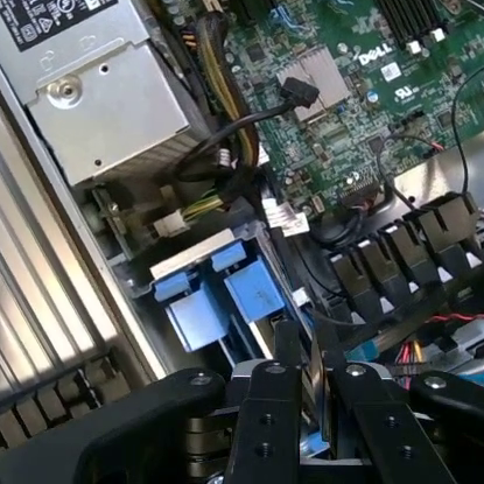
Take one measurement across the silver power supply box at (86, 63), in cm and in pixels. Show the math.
True size ~ 6.6 cm
Opposite edges: (20, 99), (148, 31)
Apparent size = sqrt((148 - 20)**2 + (99 - 31)**2) = 145 px
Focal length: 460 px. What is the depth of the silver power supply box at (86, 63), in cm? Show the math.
Depth = focal length * true size / apparent size = 460 * 6.6 / 145 = 20.9 cm
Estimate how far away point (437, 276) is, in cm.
28.9
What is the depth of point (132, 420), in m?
0.09
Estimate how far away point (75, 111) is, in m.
0.21
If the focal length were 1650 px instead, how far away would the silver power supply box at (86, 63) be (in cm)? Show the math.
Depth = focal length * true size / apparent size = 1650 * 6.6 / 145 = 75.1 cm
